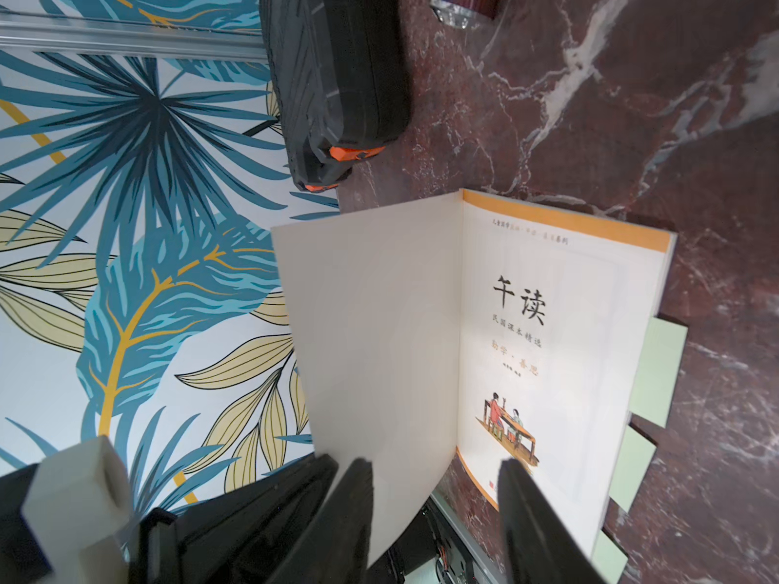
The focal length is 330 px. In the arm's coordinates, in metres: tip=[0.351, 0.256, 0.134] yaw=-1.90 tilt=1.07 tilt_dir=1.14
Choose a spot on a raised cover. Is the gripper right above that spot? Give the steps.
Raised cover: at (377, 330)
Going straight down, the gripper lands at: (672, 357)
Offset right in the picture ≈ -0.126 m
Offset up in the picture ≈ -0.022 m, ignoring height (the point only appears above the landing spot because of the viewpoint)
Picture right, in the arm's axes = (cos(yaw), sin(yaw)) = (cos(-1.90), sin(-1.90)) = (-0.323, -0.946)
Picture up, in the arm's axes = (-sin(yaw), cos(yaw)) = (0.946, -0.323)
Move = offset right × picture right + offset up × picture up = -0.126 × (-0.323, -0.946) + (-0.022) × (0.946, -0.323) = (0.020, 0.126) m
Goal = tip + move = (0.351, 0.256) + (0.020, 0.126) = (0.371, 0.382) m
Length of the move = √(0.020² + 0.126²) = 0.128 m
Lined up (within 0.02 m)? 0.128 ≥ 0.02, so no
